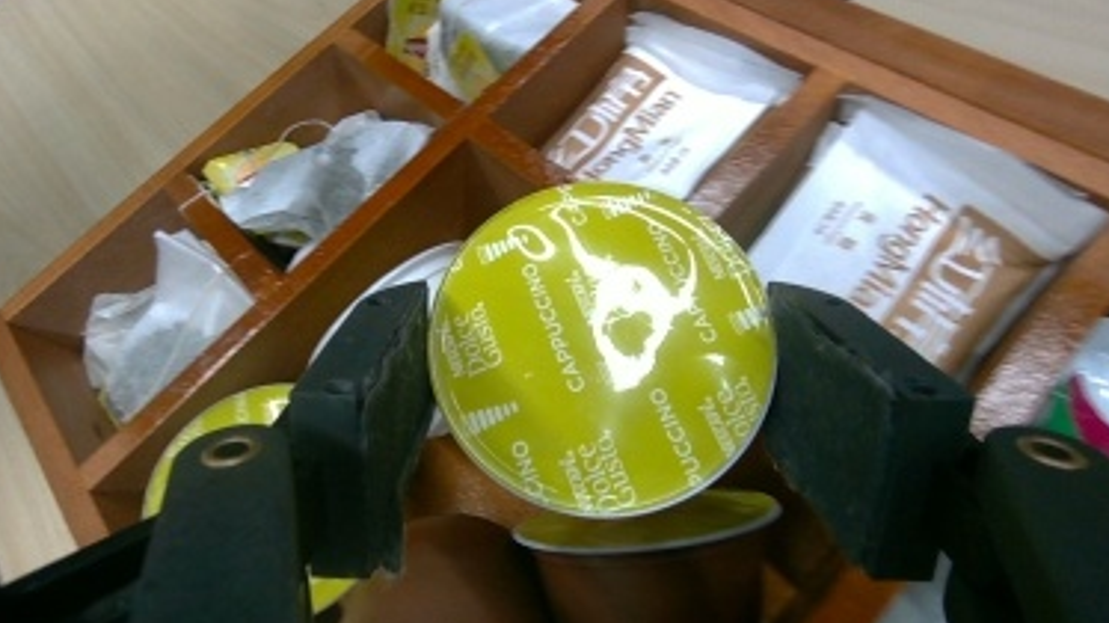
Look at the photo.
Prompt: If this photo were printed on thin paper and viewed through the back against a light, would the packet at (x=926, y=226) appear to the right or left of the yellow-green foil lid at (x=603, y=336)?
A. right
B. left
Response: B.

Prompt: Is `depth(the packet at (x=926, y=226)) - depth(the yellow-green foil lid at (x=603, y=336))` negative or positive?
A. positive
B. negative
Response: A.

Prompt: If the yellow-green foil lid at (x=603, y=336) drifted to the left in the image and the packet at (x=926, y=226) didn't move, would the two get closer horizontally?
A. no
B. yes
Response: A.

